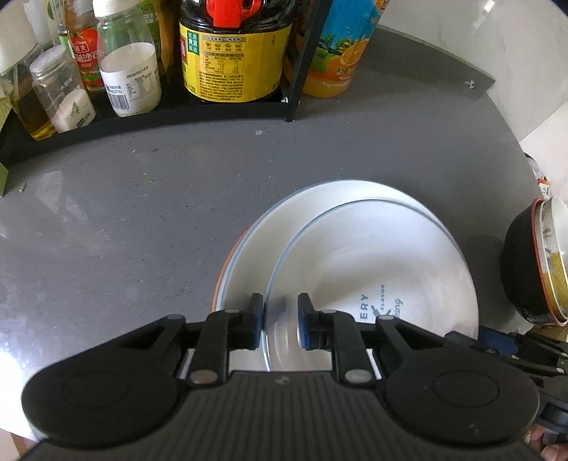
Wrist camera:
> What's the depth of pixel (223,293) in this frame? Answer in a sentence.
I'd estimate 14.3 cm.
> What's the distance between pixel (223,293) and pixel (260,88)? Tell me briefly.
Estimated: 18.1 cm.
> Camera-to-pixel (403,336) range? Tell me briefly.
Maybe 8.5 cm.
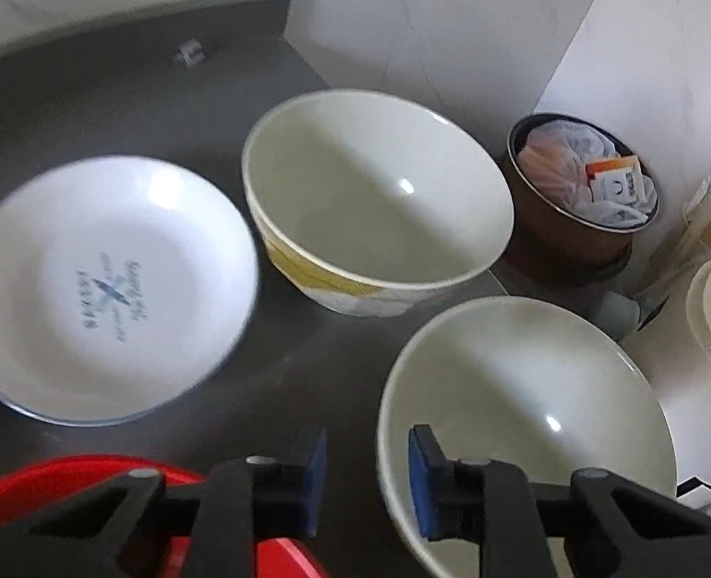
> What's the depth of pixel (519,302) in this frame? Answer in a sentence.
I'd estimate 25.3 cm.
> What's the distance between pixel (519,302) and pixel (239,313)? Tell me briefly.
Estimated: 13.9 cm.
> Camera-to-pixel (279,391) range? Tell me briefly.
Maybe 28.7 cm.
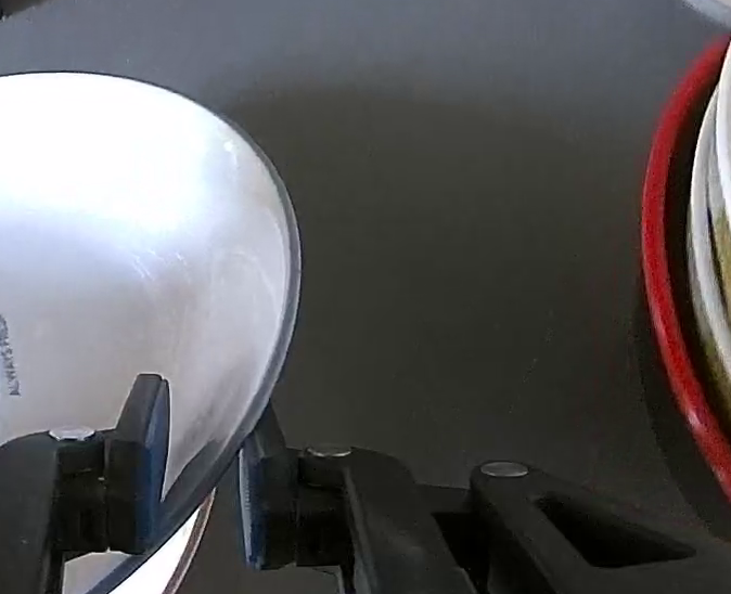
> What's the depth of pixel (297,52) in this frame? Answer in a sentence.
I'd estimate 30.1 cm.
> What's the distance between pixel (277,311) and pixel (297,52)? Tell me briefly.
Estimated: 18.9 cm.
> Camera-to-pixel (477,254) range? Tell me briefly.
Maybe 26.0 cm.
